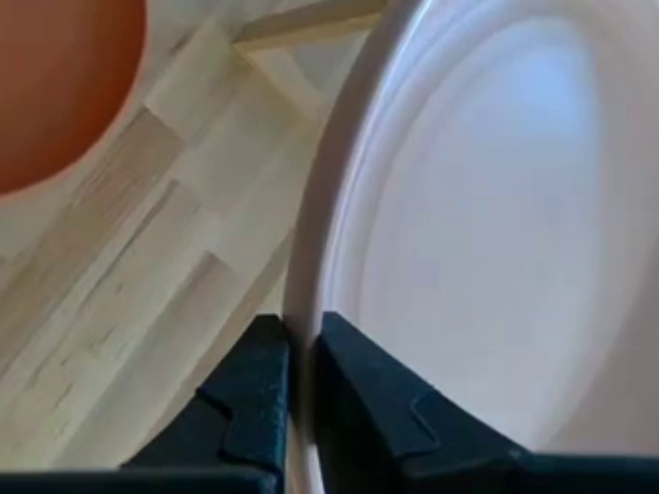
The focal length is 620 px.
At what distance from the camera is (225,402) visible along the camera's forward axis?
0.071 meters

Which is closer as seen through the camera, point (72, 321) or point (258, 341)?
point (258, 341)

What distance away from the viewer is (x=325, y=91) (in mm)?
430

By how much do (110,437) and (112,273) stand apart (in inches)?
4.24

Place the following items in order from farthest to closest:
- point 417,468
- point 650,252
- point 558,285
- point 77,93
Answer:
point 77,93 → point 650,252 → point 558,285 → point 417,468

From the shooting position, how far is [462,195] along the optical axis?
0.505 ft

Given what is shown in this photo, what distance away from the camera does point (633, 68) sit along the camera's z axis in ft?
0.593

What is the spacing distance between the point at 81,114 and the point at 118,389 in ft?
0.570

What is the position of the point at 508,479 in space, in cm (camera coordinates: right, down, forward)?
(1.2, 1.6, 4.4)

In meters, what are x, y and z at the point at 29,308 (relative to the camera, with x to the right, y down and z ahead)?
(-0.174, 0.036, 0.341)

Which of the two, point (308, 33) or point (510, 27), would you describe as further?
point (308, 33)

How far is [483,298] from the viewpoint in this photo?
17.0 cm

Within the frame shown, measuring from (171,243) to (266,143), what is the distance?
0.091m

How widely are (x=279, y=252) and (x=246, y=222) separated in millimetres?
35

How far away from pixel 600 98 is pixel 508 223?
0.044 meters

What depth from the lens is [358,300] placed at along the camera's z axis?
5.36 inches

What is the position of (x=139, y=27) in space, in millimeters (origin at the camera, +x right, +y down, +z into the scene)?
(-102, -118, 321)

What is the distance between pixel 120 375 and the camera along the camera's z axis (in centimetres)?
38.1

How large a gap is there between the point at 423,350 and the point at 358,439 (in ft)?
0.279

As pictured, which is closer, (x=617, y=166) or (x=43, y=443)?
(x=617, y=166)

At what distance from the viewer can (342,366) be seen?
0.084 m

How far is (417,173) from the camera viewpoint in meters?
0.141

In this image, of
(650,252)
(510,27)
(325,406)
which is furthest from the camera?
(650,252)
